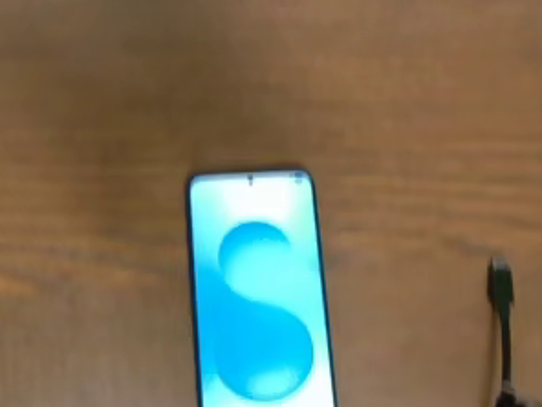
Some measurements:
ok so pixel (242,13) and pixel (152,367), which one is further away from the camera in this shot
Use a full sentence.

Measured from the camera, the farther of pixel (242,13) and pixel (152,367) is pixel (242,13).

the depth at pixel (469,81)? Use a full sentence.

The camera is separated from pixel (469,81) by 0.40 m.

What depth would a depth sensor at the camera report for pixel (392,153)? Use a full sentence.

Pixel (392,153) is at a depth of 0.38 m.

Guess how far pixel (112,77) is from the lens. Use a full sentence.

In camera coordinates, pixel (112,77) has a depth of 0.36 m.

What's the camera's distance to pixel (253,0)? Use a full sentence.

Along the camera's viewing axis, pixel (253,0) is 0.39 m out.

Distance from camera to pixel (520,250): does it exceed 0.53 m? True or false?

False

